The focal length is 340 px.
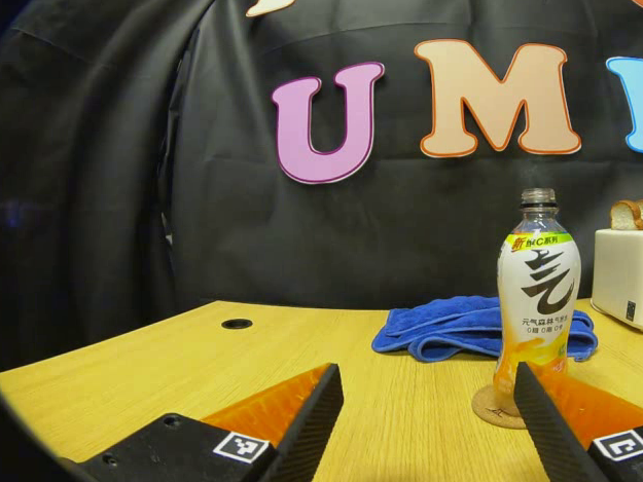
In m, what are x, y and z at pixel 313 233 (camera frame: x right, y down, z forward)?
(-0.022, -0.020, 0.831)

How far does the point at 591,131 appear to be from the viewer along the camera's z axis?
1.832ft

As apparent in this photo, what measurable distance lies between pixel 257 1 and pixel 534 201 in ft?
4.362

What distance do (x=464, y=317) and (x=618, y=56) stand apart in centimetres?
93.6

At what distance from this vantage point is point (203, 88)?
0.952 metres

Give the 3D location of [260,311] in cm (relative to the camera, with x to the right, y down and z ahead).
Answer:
(-13.9, 17.1, 69.9)

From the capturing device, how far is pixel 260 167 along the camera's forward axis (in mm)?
881

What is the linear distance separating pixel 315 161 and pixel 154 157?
0.502 metres

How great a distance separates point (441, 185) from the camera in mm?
705

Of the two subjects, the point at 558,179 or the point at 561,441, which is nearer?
the point at 561,441

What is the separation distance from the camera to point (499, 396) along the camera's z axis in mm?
223

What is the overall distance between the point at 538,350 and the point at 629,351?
0.786ft

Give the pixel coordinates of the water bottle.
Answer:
[537, 300]

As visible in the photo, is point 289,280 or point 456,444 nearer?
point 456,444

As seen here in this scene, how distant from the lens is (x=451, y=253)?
2.314 ft

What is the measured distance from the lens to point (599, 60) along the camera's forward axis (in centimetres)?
51.9

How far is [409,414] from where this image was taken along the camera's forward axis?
262mm

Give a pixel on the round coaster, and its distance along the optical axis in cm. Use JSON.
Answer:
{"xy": [489, 409], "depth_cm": 23.1}

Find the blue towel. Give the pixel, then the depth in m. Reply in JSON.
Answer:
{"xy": [451, 327], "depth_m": 0.397}

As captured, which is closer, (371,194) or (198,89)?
(371,194)
